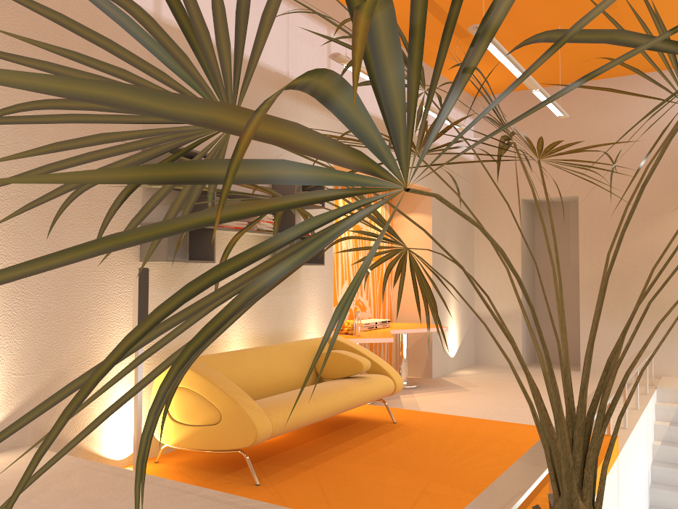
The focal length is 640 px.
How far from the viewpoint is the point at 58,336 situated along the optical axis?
3.82 m

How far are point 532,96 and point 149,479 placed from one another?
8702mm

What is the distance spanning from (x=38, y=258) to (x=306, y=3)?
20.5 ft

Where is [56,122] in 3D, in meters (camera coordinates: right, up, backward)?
(-0.64, 0.30, -1.43)

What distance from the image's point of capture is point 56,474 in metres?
3.12

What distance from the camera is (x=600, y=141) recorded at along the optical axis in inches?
373

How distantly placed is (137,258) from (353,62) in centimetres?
425

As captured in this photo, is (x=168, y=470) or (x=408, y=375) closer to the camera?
(x=168, y=470)

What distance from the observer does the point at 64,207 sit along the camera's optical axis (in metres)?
1.69

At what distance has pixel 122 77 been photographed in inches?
54.2

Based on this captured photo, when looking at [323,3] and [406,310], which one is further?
[406,310]

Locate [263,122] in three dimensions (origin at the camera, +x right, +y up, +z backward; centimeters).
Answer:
(-6, 10, -50)

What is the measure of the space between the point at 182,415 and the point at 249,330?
134 cm

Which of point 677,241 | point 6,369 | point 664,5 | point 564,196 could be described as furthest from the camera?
point 564,196

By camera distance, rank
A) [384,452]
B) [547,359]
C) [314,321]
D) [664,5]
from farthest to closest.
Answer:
1. [664,5]
2. [314,321]
3. [384,452]
4. [547,359]

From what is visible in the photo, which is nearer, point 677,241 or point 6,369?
point 6,369

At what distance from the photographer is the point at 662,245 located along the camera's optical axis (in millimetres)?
9036

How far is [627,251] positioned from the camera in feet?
30.4

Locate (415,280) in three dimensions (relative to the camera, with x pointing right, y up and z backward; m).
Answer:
(0.38, -0.13, -3.22)

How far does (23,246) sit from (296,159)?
2.91 m

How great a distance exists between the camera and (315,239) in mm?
795

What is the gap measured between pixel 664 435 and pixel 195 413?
20.1 ft

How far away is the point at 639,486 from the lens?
20.9 ft
